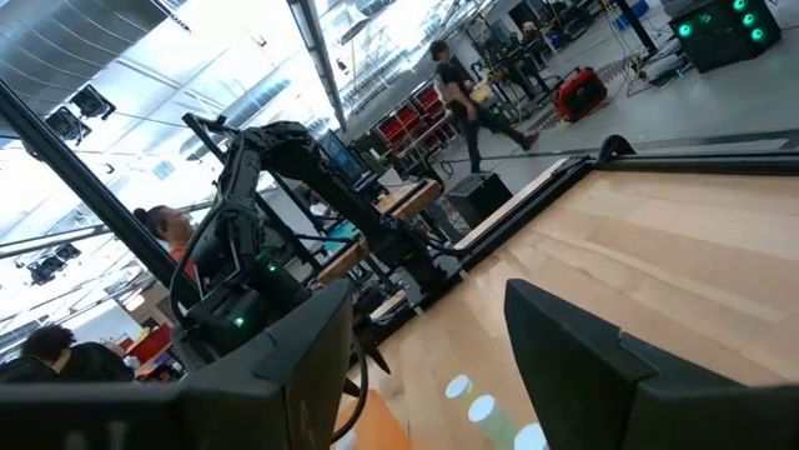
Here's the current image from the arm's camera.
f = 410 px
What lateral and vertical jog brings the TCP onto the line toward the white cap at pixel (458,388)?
Shift it 4.6 centimetres right and 22.6 centimetres down.
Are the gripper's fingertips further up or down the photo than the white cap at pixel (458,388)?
In the photo, the gripper's fingertips appear further up.
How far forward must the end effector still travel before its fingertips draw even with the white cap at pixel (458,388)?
Approx. 20.7 centimetres.
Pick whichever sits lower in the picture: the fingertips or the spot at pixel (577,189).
In the picture, the fingertips appear lower than the spot at pixel (577,189).
